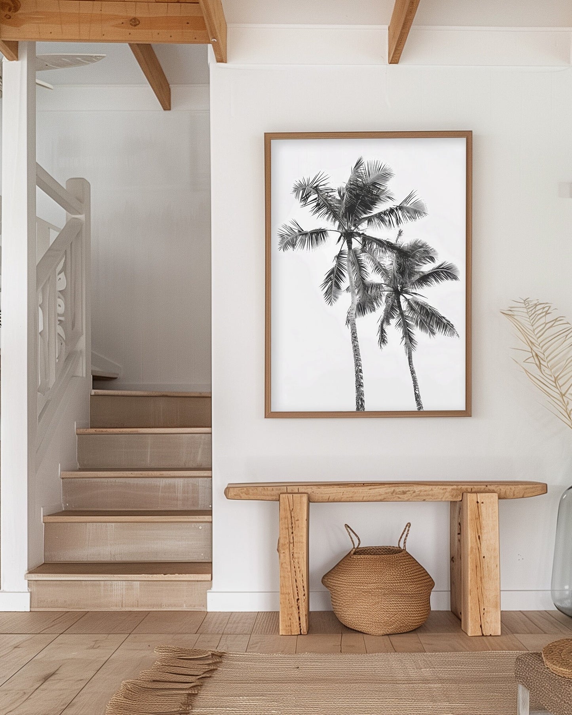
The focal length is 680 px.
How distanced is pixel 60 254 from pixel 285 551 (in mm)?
1995

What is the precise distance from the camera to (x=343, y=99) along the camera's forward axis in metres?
3.10

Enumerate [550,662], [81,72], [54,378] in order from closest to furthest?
1. [550,662]
2. [54,378]
3. [81,72]

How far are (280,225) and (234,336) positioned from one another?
541mm

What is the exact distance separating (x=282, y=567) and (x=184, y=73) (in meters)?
3.36

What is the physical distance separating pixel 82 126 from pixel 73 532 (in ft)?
9.85

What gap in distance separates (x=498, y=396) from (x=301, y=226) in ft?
3.87

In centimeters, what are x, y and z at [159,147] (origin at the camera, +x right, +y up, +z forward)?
(-90, 149, 484)

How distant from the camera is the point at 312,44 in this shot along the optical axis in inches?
122

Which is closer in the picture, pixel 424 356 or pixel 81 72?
pixel 424 356

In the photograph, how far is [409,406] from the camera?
304 cm

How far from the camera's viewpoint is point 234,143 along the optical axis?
310 cm

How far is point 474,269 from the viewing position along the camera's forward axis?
3.09 m

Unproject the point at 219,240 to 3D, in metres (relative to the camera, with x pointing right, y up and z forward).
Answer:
(-0.30, 0.53, 3.09)

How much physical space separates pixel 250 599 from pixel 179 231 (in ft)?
9.06

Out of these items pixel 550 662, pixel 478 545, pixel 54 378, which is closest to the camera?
pixel 550 662

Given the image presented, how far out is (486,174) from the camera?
310cm

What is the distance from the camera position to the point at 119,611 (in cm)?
299

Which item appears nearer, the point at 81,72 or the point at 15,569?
the point at 15,569

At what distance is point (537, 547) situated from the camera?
121 inches

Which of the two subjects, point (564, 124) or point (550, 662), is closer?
point (550, 662)

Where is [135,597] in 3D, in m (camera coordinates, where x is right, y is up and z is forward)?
(-0.66, -1.06, 2.99)

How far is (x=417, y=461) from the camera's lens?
306 cm
